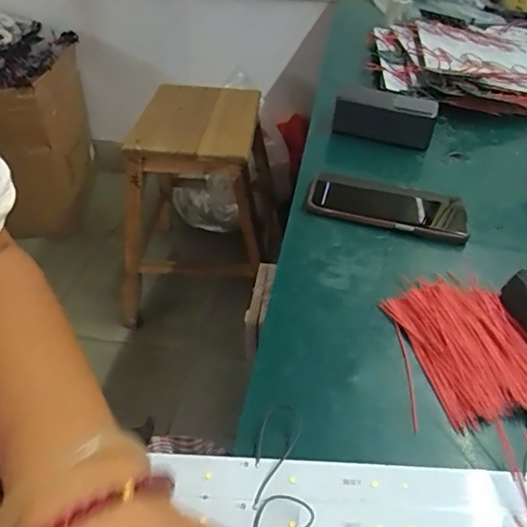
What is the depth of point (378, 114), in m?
0.631
